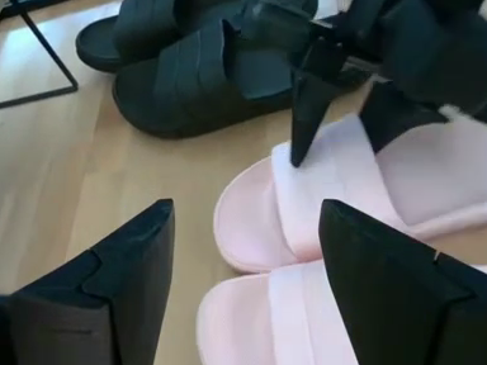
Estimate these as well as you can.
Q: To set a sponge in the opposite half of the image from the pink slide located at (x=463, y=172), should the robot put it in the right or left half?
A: left
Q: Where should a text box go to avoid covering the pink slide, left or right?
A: left
